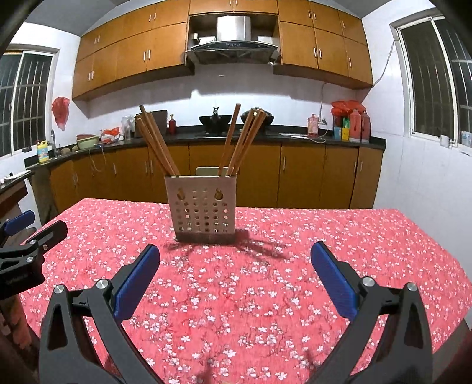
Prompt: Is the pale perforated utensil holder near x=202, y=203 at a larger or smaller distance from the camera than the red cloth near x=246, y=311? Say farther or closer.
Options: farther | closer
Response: farther

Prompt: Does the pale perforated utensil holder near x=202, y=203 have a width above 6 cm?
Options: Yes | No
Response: Yes

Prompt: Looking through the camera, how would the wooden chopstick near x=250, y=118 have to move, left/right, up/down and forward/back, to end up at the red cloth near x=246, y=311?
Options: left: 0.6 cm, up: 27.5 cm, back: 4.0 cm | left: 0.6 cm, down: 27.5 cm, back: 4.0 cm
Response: left: 0.6 cm, down: 27.5 cm, back: 4.0 cm

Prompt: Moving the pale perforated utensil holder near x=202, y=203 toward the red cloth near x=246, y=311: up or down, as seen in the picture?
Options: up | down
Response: down

